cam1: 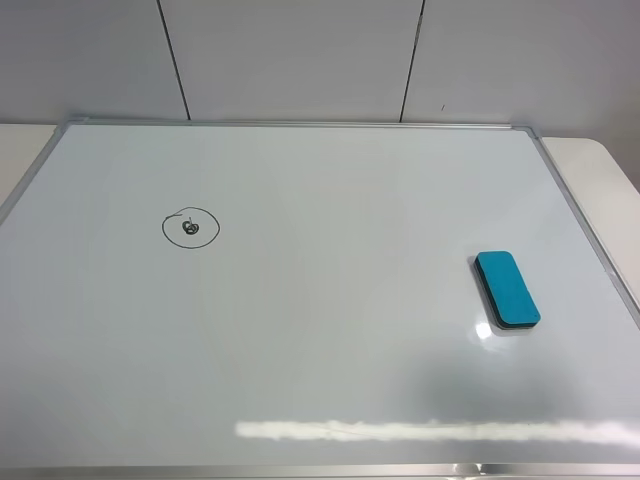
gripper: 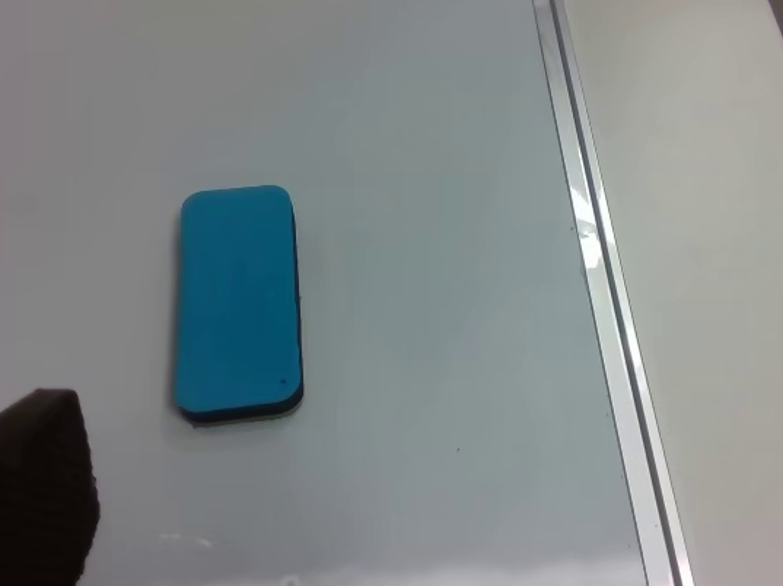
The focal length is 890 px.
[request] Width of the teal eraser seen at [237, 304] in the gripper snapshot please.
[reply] My estimate is 5.1 cm.
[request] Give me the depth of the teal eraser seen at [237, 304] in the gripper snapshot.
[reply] Approximately 38.2 cm.
